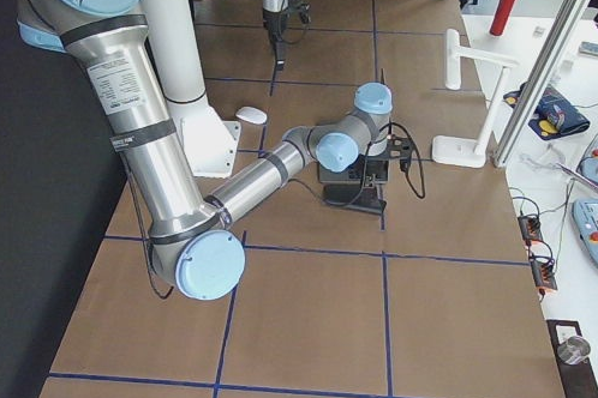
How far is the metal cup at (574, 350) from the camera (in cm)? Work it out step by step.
True size ≈ 6.8 cm
Edges: (564, 340), (584, 360)
Apparent size = √((584 − 564)² + (360 − 340)²) = 28 px
Focal length ≈ 440 px
Distance = focal length × true size ÷ apparent size = 440 × 6.8 ÷ 28 = 106.9 cm
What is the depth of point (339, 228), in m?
1.29
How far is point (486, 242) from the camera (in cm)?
126.7
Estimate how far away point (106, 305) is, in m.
1.14
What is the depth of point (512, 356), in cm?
106.5
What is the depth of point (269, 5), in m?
1.25
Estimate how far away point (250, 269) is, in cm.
121.2
